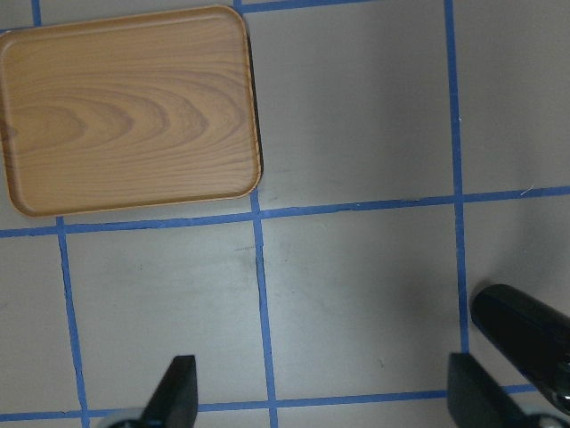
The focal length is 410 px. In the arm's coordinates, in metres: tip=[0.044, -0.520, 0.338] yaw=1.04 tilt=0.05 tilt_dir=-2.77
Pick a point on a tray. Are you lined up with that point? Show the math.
Tray: at (127, 111)
Spot straight below the gripper: (309, 242)
Offset right in the picture ≈ -0.216 m
Offset up in the picture ≈ 0.158 m
Picture right, in the arm's axes = (cos(yaw), sin(yaw)) = (cos(1.04), sin(1.04)) = (0.506, 0.862)
Picture up, in the arm's axes = (-sin(yaw), cos(yaw)) = (-0.862, 0.506)
Move = offset right × picture right + offset up × picture up = -0.216 × (0.506, 0.862) + 0.158 × (-0.862, 0.506) = (-0.245, -0.106) m
Goal = tip + move = (0.044, -0.520) + (-0.245, -0.106) = (-0.201, -0.626) m
Length of the move = √((-0.245)² + (-0.106)²) = 0.267 m
Lined up (within 0.02 m)? 0.267 ≥ 0.02, so no
